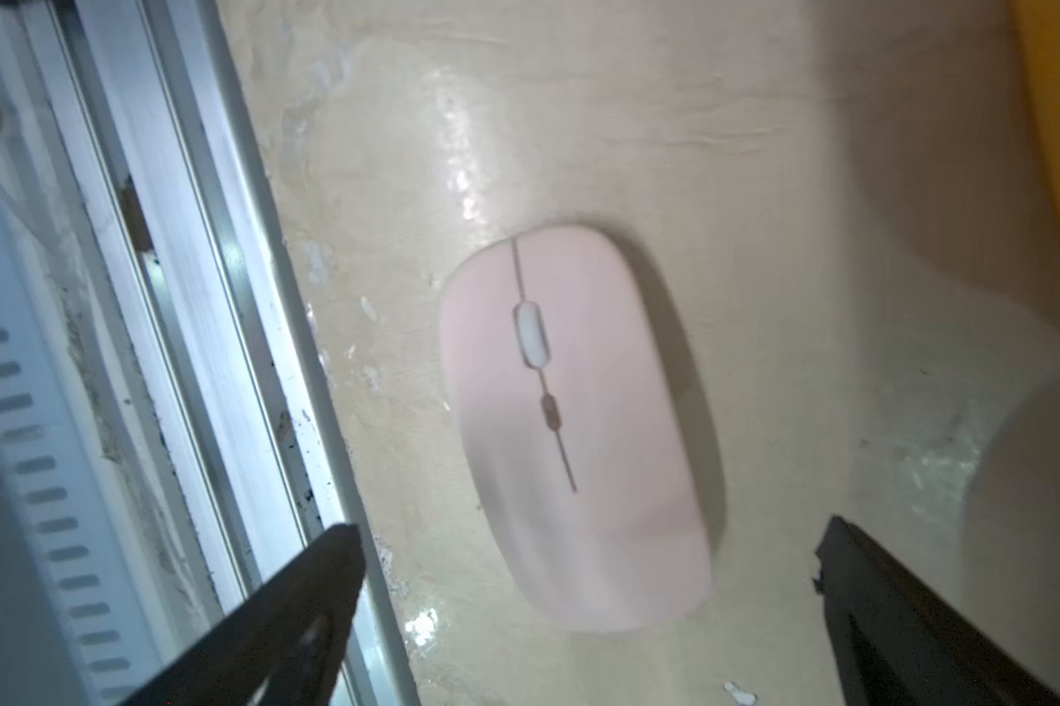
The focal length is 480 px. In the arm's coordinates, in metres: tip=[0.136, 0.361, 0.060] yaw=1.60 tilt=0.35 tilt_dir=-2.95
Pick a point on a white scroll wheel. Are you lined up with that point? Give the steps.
White scroll wheel: at (529, 311)
Going straight down, the gripper lands at: (599, 476)
Error right in the picture ≈ -0.020 m
Error up in the picture ≈ 0.042 m
Picture right, in the arm's axes = (cos(yaw), sin(yaw)) = (cos(1.60), sin(1.60)) = (-0.029, 1.000)
Picture up, in the arm's axes = (-sin(yaw), cos(yaw)) = (-1.000, -0.029)
Move = error right × picture right + error up × picture up = -0.020 × (-0.029, 1.000) + 0.042 × (-1.000, -0.029) = (-0.041, -0.021) m
Goal = tip + move = (0.136, 0.361) + (-0.041, -0.021) = (0.095, 0.340) m
Length of the move = √((-0.041)² + (-0.021)²) = 0.046 m
Lined up (within 0.02 m)? 0.046 ≥ 0.02, so no
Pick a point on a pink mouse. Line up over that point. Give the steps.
Pink mouse: at (557, 388)
Going straight down, the gripper lands at: (599, 476)
Error right in the picture ≈ -0.012 m
Error up in the picture ≈ 0.022 m
Picture right, in the arm's axes = (cos(yaw), sin(yaw)) = (cos(1.60), sin(1.60)) = (-0.029, 1.000)
Picture up, in the arm's axes = (-sin(yaw), cos(yaw)) = (-1.000, -0.029)
Move = error right × picture right + error up × picture up = -0.012 × (-0.029, 1.000) + 0.022 × (-1.000, -0.029) = (-0.022, -0.013) m
Goal = tip + move = (0.136, 0.361) + (-0.022, -0.013) = (0.114, 0.348) m
Length of the move = √((-0.022)² + (-0.013)²) = 0.026 m
Lined up to begin with (within 0.02 m)? 0.026 ≥ 0.02, so no
